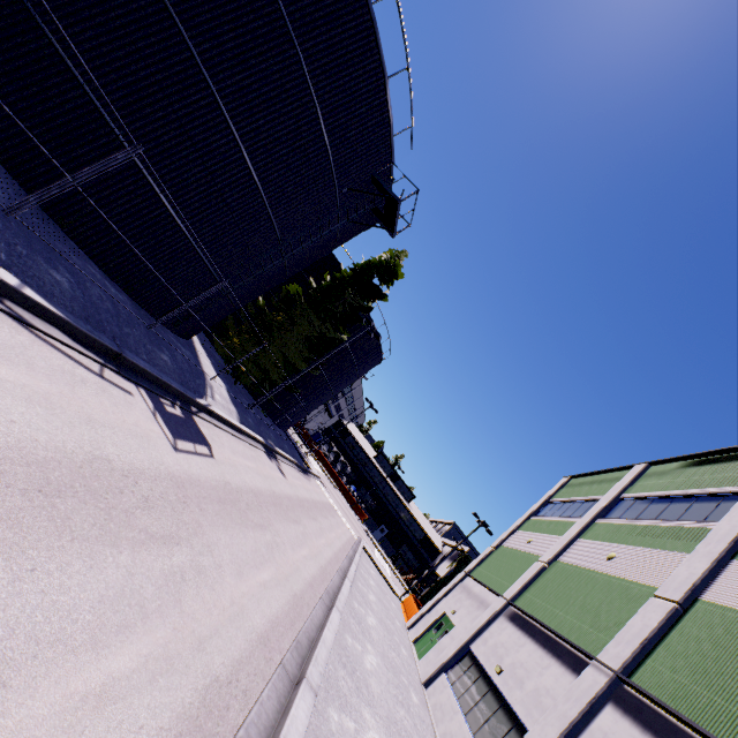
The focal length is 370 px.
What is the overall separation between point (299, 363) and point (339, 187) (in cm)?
1372

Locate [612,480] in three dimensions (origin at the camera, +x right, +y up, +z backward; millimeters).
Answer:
(13652, -6229, -20656)

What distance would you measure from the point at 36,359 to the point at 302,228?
12.5 metres

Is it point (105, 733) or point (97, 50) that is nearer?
point (105, 733)

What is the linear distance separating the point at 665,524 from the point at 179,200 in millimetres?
20622

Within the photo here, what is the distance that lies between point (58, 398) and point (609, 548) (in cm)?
1835

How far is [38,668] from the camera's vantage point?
2838 millimetres

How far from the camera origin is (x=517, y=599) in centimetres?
1664

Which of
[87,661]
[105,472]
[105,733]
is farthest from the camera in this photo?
[105,472]

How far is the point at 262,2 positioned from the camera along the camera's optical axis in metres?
11.0

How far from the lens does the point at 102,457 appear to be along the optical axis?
17.9 feet

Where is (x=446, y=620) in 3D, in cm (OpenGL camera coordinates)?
(437, -1414, -2070)

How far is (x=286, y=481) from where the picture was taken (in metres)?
19.2

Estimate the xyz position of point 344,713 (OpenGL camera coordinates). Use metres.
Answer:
(-0.52, -7.27, -7.80)

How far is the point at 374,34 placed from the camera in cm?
1285

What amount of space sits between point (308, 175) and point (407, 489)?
64605mm

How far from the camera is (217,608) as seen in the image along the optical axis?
18.4 feet

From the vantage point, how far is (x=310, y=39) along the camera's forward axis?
39.3 feet

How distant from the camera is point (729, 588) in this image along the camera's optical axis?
30.4 ft

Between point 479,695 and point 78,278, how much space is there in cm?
1812

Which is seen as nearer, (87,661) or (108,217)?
(87,661)

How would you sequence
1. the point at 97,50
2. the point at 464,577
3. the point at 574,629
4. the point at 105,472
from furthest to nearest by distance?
the point at 464,577
the point at 574,629
the point at 97,50
the point at 105,472
